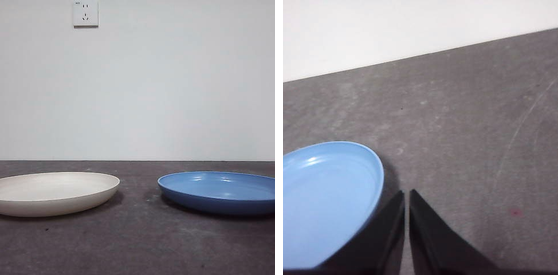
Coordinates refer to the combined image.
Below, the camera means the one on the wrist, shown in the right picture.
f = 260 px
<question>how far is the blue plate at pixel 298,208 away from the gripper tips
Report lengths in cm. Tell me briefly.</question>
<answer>The fingertips are 22.7 centimetres from the blue plate at pixel 298,208.</answer>
